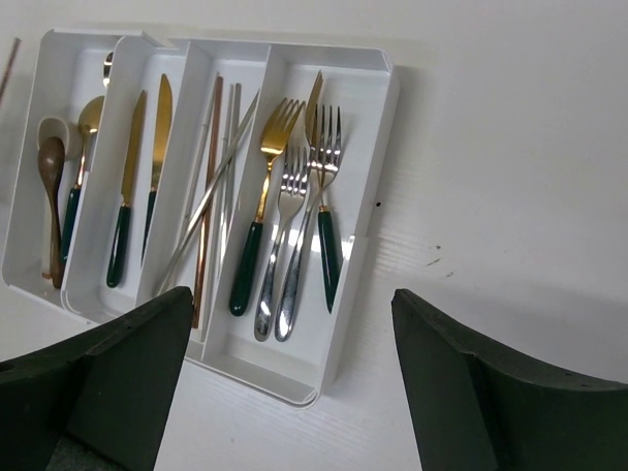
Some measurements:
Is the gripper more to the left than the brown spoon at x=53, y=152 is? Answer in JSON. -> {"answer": false}
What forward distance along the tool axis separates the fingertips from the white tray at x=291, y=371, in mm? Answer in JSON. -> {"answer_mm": 55}
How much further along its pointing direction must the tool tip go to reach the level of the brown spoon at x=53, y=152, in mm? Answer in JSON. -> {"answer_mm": 253}
